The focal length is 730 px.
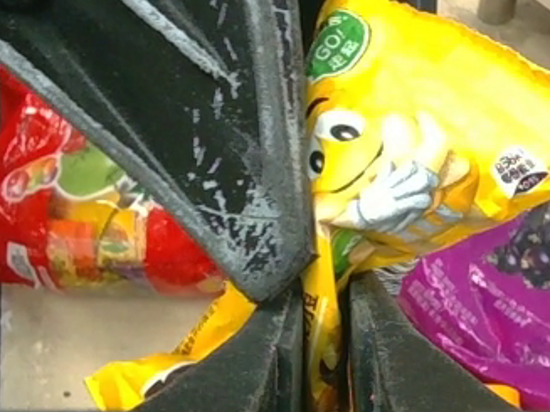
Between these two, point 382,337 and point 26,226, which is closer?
point 382,337

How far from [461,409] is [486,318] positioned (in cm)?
24.0

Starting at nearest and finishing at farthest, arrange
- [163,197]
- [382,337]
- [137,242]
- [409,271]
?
[382,337] < [163,197] < [409,271] < [137,242]

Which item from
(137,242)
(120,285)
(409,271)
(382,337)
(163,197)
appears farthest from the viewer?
(120,285)

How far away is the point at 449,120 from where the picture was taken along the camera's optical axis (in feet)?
0.40

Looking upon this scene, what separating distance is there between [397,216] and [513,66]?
1.29 inches

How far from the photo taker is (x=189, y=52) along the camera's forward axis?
121 millimetres

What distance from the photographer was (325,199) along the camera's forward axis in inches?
4.83

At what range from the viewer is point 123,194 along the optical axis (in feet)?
1.11

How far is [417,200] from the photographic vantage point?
0.12 metres

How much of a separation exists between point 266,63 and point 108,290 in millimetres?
276

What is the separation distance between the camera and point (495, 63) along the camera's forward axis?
122mm

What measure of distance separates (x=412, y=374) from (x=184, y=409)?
0.03 meters

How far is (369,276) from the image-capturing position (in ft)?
0.44

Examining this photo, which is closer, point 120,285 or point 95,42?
point 95,42

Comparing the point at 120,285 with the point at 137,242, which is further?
the point at 120,285

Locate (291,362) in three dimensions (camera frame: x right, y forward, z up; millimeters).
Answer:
(3, 110, -24)

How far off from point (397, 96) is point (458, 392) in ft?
0.19

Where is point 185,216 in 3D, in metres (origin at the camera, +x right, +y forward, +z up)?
(-0.015, 0.124, -0.002)

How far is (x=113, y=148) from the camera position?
0.13 m

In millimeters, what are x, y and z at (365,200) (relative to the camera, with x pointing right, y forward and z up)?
(15, 120, 1)

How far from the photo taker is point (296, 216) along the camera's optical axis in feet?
0.38

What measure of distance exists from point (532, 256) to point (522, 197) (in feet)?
0.72
